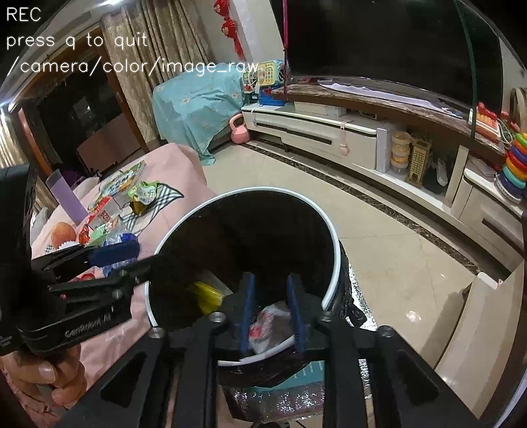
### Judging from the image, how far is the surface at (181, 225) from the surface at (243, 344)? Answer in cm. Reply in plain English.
The 3D distance between the surface at (181, 225) and the surface at (243, 344) comes to 20.3 cm.

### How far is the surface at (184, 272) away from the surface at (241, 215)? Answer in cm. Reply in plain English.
A straight line from the surface at (184, 272) to the surface at (241, 215) would be 10.5 cm long.

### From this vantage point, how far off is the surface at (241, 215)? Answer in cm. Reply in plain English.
The estimated depth of the surface at (241, 215) from the camera is 26.7 cm.

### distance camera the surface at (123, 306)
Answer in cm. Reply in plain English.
The camera is separated from the surface at (123, 306) by 8.8 cm.

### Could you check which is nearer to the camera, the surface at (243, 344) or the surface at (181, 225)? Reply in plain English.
From the camera's viewpoint, the closer of the surface at (243, 344) and the surface at (181, 225) is the surface at (243, 344).

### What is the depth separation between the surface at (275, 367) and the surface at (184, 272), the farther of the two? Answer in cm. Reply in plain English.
The surface at (184, 272) sits deeper in the scene than the surface at (275, 367), by 12.2 cm.

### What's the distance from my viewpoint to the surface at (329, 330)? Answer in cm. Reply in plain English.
Relative to the camera, the surface at (329, 330) sits at a depth of 7.0 cm.

